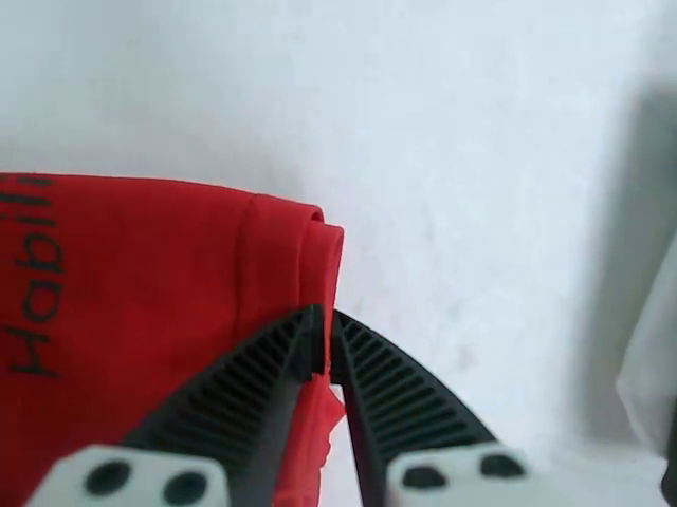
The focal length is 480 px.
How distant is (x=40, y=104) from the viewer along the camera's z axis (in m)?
0.16

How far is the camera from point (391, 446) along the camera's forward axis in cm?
8.4

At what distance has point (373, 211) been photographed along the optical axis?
16.2 cm

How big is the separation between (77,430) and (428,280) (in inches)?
4.76

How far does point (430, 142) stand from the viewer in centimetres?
16.0

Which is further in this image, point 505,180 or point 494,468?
point 505,180

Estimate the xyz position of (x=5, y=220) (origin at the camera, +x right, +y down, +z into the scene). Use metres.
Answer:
(-0.101, -0.010, 0.139)

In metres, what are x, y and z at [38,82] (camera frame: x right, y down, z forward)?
(-0.105, -0.058, 0.161)

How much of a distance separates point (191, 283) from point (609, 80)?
14.8 centimetres

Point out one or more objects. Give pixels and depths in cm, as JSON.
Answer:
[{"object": "red shirt", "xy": [160, 275], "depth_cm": 14.0}]

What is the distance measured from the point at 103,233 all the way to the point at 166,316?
3.0 centimetres

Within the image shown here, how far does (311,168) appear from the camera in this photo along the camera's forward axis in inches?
6.36

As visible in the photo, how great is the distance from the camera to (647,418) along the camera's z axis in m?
0.15

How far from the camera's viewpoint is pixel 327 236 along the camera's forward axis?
138 millimetres

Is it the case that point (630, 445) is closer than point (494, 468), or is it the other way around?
point (494, 468)

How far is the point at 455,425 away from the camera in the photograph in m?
0.09

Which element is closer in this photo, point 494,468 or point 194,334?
point 494,468

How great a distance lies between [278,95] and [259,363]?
0.307 feet
